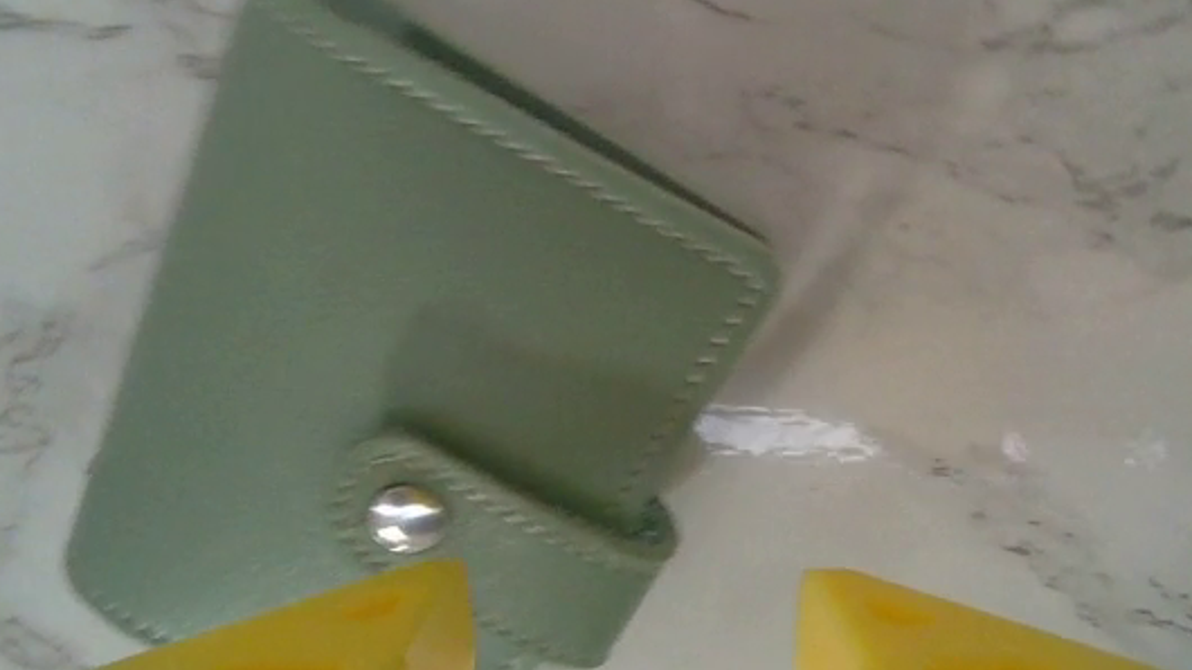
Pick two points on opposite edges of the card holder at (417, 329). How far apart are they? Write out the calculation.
Real span ≈ 7.5 cm
Opposite edges: (156, 273), (673, 471)
Span in pixels = sqrt((673 - 156)^2 + (471 - 273)^2) = 554 px
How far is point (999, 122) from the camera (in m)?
0.104
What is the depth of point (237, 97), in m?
0.109
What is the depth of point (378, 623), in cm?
7.6
